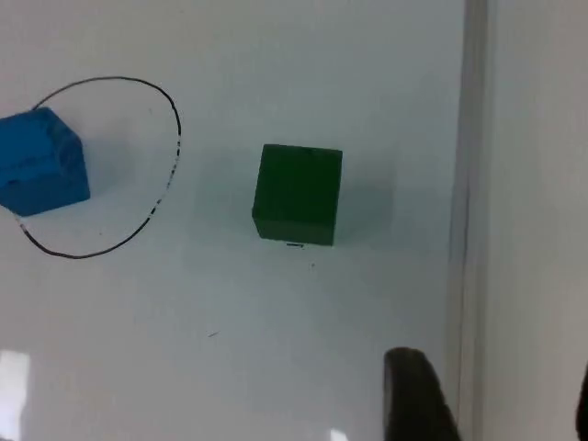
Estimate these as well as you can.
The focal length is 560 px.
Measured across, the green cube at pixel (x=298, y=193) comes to 4.8 centimetres.
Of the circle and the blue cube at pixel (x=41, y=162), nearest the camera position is the blue cube.
